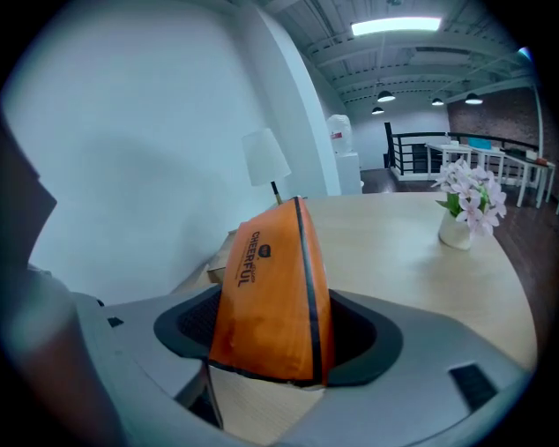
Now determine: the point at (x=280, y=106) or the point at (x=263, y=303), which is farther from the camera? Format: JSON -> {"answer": "point at (x=280, y=106)"}
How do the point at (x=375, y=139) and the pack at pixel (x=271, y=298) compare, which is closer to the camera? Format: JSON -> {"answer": "pack at pixel (x=271, y=298)"}
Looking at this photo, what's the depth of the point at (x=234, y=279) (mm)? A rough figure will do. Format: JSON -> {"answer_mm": 101}
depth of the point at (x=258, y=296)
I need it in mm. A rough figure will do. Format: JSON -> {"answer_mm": 90}
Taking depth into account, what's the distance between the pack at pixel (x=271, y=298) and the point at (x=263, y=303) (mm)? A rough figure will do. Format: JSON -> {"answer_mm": 7}
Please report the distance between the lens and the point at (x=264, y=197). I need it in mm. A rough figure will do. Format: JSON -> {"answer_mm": 815}
